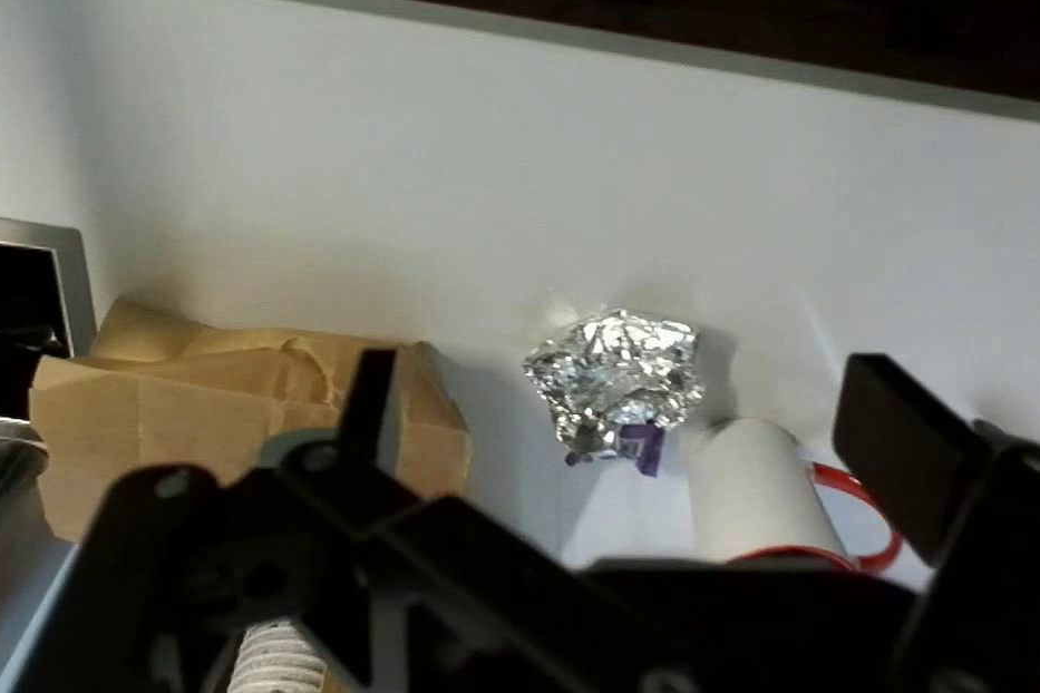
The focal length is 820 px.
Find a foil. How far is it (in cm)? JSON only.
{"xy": [613, 377], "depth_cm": 48.7}
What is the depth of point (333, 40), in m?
0.407
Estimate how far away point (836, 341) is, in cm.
49.0
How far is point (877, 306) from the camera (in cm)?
47.3
